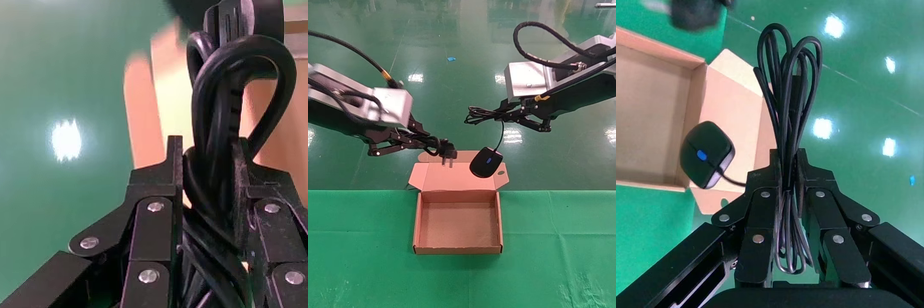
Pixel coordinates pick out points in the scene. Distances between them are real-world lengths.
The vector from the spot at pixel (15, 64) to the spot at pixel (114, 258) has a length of 73.7 cm.
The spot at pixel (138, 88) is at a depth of 61.8 cm.
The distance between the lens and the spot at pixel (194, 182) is 16.1 cm.
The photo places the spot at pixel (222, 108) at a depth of 15.4 cm.
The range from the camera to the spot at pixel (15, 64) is 78.6 cm.
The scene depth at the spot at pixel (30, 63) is 76.3 cm.
